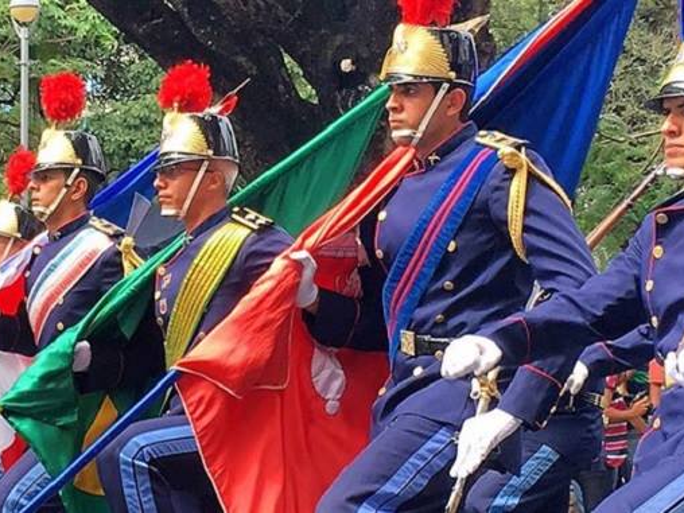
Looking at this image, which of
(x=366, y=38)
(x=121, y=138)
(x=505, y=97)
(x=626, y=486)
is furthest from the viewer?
(x=121, y=138)

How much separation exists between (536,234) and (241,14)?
14.2 feet

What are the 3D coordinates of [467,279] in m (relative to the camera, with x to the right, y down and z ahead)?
(0.39, 0.07, 4.94)

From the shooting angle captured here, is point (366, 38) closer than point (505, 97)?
No

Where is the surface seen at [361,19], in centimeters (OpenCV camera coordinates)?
(10, -127, 852)

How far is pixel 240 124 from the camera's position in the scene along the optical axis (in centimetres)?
882

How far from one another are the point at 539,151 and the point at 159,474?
183 cm

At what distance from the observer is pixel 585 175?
566 inches

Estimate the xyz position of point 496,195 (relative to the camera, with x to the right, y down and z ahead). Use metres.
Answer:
(0.47, -0.19, 4.90)

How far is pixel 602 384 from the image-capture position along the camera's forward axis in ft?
17.2

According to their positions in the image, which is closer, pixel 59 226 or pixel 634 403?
pixel 59 226

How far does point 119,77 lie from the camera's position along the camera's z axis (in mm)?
23512

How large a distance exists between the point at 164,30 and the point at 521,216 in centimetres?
448

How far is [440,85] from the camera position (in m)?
5.15

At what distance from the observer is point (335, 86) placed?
8.58m

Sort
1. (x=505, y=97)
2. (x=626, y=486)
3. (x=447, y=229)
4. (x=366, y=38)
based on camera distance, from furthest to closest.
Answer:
1. (x=366, y=38)
2. (x=505, y=97)
3. (x=447, y=229)
4. (x=626, y=486)

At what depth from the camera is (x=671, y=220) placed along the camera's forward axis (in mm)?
4165

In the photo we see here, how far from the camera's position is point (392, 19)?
8.47 metres

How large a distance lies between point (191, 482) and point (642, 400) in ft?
12.9

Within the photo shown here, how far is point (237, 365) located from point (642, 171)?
30.0ft

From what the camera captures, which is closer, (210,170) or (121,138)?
(210,170)

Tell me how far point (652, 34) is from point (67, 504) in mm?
11299

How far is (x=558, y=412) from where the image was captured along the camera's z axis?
17.1ft
